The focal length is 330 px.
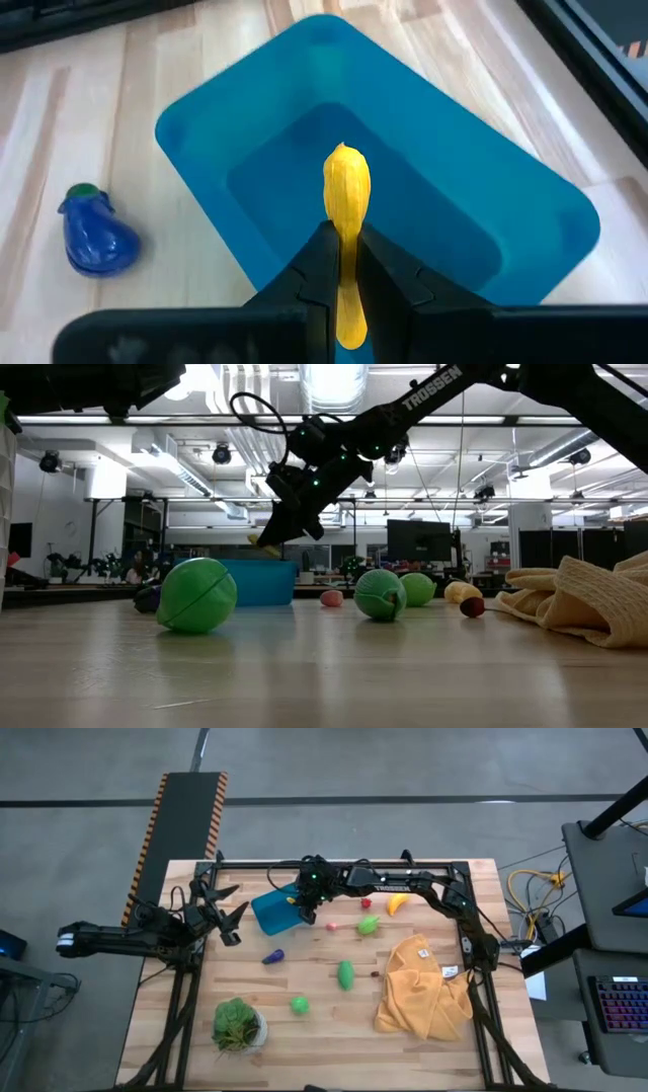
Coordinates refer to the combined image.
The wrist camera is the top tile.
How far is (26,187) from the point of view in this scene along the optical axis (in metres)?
0.256

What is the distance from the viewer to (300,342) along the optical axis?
0.113 feet

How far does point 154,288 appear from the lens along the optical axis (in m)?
0.207

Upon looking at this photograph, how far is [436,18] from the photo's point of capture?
0.278 meters

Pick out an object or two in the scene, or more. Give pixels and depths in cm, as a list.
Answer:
- teal-blue tupperware (426, 152): 20.5 cm
- purple eggplant (97, 231): 19.8 cm

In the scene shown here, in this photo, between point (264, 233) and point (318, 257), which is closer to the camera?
point (318, 257)

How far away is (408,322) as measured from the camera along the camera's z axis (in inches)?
2.37

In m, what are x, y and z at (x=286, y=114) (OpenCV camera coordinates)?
(-0.026, -0.049, 0.241)

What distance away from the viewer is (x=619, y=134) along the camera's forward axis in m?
0.210

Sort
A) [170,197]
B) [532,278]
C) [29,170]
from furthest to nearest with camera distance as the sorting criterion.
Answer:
[29,170], [170,197], [532,278]

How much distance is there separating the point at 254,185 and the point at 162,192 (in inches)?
2.73

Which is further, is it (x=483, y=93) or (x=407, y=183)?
(x=483, y=93)

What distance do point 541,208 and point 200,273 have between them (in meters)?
0.191

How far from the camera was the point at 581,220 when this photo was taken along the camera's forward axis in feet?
0.431

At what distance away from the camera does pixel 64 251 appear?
0.227 metres

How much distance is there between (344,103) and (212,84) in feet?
0.317

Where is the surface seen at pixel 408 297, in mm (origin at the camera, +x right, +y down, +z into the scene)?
(16, 22, 62)

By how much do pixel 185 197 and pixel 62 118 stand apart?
0.154 meters
